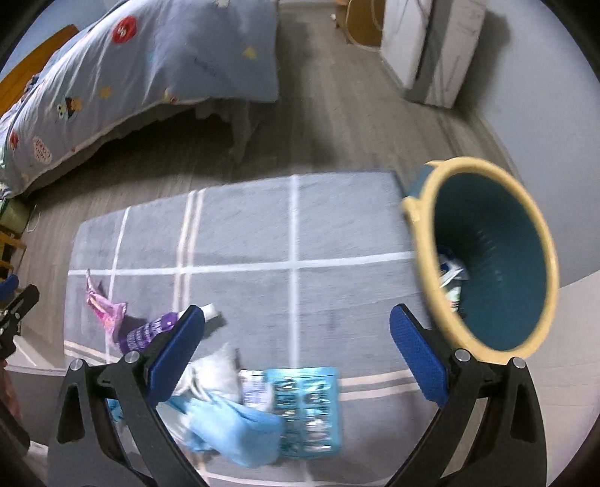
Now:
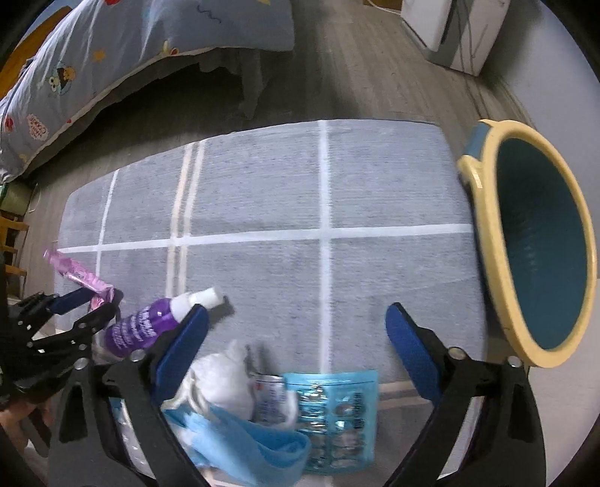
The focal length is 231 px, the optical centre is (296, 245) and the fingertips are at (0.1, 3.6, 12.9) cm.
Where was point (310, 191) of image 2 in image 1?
[283, 233]
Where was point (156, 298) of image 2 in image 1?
[165, 313]
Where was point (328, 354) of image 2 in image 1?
[297, 354]
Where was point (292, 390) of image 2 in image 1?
[270, 382]
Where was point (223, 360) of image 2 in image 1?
[218, 359]
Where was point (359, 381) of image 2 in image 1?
[322, 375]
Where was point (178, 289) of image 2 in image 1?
[183, 306]
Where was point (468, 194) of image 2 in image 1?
[408, 228]
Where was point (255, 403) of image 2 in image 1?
[242, 392]
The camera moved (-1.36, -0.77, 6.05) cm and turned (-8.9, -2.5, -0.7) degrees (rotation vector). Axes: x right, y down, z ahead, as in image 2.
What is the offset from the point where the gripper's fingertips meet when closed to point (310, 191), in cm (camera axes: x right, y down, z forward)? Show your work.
Match in image 1: (283, 233)
Lens distortion: small
Without the rotation = (283, 233) rotated by (8.9, 2.5, 0.7) degrees = (293, 196)
Shift in x = 293 - 310 = -17 px
Pixels from centre = 293 - 296 = -3 px
Depth = (focal length * move right - pixels from centre * move ahead) / shift = (231 * (-1.36) - (-3) * 6.05) / (-17) = (-314.16 - (-18.15)) / (-17) = -296.01 / (-17) = 17.4 cm
Right of the camera = (x - centre x) * depth / focal length = (310 - 296) * 17.4 / 231 = 1.1 cm
Down from the camera = (y - centre y) * depth / focal length = (191 - 245) * 17.4 / 231 = -4.1 cm
From the fingertips = (right, down, depth) - fingertips = (1.1, -4.1, 17.4) - (0.1, 3.6, 12.9) = (1.0, -7.7, 4.5) cm
Is that point where the fingertips would close? no
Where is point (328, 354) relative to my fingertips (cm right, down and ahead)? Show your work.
Match in image 1: (297, 354)
Lens distortion: small
Without the rotation = (297, 354) rotated by (8.9, 2.5, 0.7) degrees = (306, 313)
Shift in y = 313 - 354 = -41 px
Pixels from centre = 313 - 245 = 68 px
Depth = (focal length * move down - pixels from centre * move ahead) / shift = (231 * (-0.77) - 68 * 6.05) / (-41) = (-177.87 - 411.4) / (-41) = -589.27 / (-41) = 14.4 cm
Right of the camera ≈ 2.2 cm
Down from the camera ≈ 7.5 cm
From the fingertips = (right, down, depth) - fingertips = (2.2, 7.5, 14.4) - (0.1, 3.6, 12.9) = (2.1, 3.9, 1.5) cm
Is that point where the fingertips would close? no
